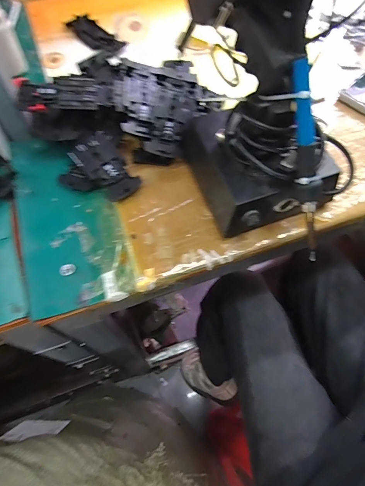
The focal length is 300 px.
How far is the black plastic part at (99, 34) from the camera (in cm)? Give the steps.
Edges: (71, 20), (118, 53)
Actual size: about 9.5 cm
Apparent size = sqrt((118 - 71)^2 + (53 - 20)^2) = 57 px
Depth = focal length * actual size / apparent size = 300 * 9.5 / 57 = 50.0 cm
